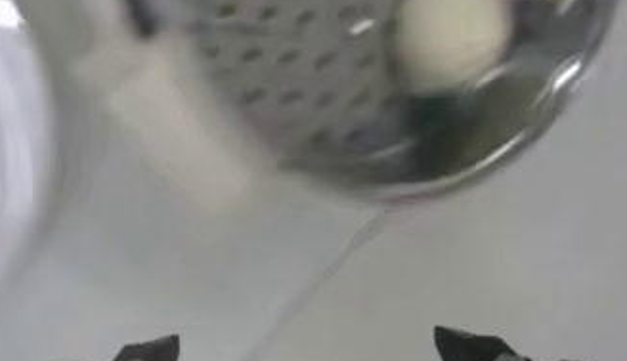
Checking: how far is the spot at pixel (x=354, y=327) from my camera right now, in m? 0.597 metres
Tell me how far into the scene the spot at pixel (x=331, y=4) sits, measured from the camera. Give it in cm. 36.7 centimetres
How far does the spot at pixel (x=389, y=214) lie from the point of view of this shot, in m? 0.613 metres
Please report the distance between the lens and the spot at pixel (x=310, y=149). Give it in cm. 38.2 centimetres
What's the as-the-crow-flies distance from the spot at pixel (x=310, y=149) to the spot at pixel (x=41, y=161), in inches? 7.2 inches
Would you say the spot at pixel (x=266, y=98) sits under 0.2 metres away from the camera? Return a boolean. false
